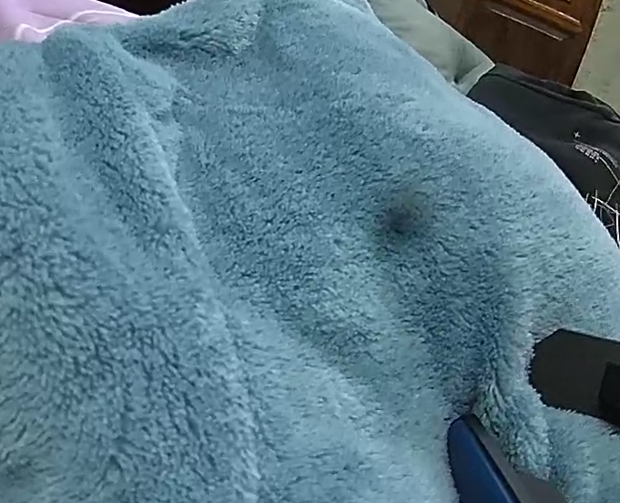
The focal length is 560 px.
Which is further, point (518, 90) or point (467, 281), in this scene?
point (518, 90)

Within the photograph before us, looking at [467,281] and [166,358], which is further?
[467,281]

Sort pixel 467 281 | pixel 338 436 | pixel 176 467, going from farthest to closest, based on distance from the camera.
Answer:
pixel 467 281, pixel 338 436, pixel 176 467

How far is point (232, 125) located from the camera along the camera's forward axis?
0.380 feet

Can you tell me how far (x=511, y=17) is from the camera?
69.3cm

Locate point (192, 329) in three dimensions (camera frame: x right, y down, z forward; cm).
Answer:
(-1.7, 1.1, 7.8)

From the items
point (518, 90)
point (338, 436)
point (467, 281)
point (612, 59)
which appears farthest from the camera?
point (612, 59)

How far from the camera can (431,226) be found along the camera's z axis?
0.118 meters

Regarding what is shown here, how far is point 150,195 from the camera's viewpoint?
86 millimetres

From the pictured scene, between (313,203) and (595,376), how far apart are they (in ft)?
0.238

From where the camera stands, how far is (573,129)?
0.499 meters

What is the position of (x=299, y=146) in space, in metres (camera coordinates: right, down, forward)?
(-0.002, -0.022, 0.119)

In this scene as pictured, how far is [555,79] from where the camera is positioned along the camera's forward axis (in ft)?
2.274

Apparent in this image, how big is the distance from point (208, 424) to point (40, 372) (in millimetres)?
24

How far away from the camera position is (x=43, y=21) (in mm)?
403

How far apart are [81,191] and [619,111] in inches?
53.25

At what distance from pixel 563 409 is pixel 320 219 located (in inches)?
2.66

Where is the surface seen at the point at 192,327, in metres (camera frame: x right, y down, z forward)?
(-0.017, 0.011, 0.078)

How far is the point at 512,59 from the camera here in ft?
2.354

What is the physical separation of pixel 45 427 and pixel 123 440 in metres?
0.011

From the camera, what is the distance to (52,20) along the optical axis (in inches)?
16.07
